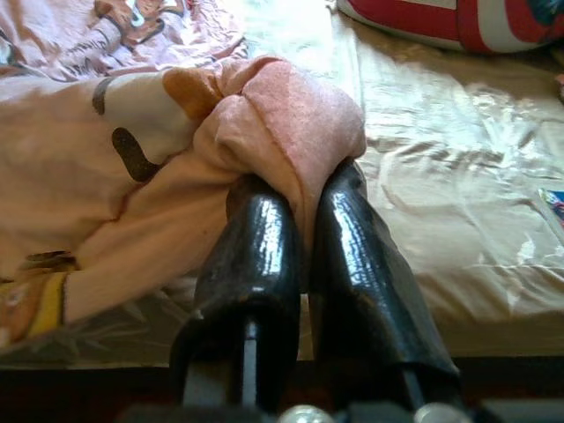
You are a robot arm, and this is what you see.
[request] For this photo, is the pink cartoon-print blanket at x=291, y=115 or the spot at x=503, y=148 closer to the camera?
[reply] The pink cartoon-print blanket at x=291, y=115
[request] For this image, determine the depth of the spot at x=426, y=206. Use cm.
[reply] 53.3 centimeters
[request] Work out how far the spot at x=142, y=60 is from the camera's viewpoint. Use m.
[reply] 0.549 meters
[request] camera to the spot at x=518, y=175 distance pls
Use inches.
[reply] 24.6 inches
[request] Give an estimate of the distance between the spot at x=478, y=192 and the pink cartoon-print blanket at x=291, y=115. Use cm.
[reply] 60.0 centimeters
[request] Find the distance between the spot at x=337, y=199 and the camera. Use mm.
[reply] 62 millimeters
